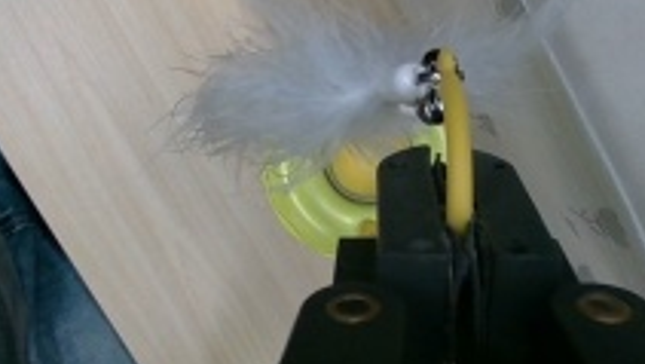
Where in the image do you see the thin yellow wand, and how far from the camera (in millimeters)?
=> (457, 169), 98 mm
